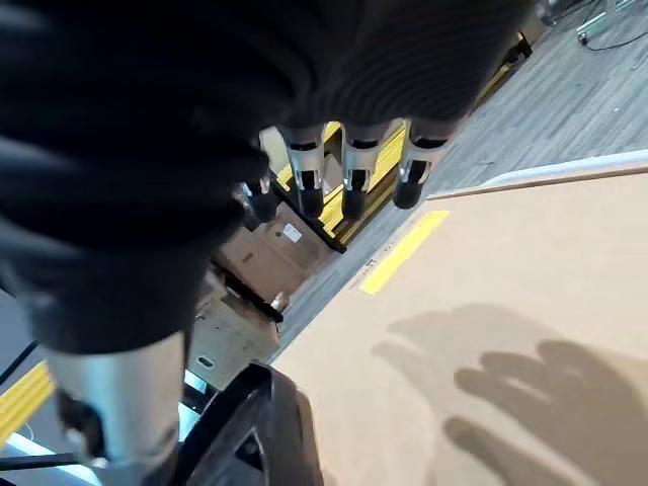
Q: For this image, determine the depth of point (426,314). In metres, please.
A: Around 0.242 metres
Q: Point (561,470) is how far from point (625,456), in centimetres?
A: Around 2.2 centimetres
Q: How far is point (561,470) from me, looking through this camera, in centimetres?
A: Around 11.8 centimetres
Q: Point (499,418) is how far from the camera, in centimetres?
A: Around 14.8 centimetres
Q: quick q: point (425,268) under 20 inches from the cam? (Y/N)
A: Y
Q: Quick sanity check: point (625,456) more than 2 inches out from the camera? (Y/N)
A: Y
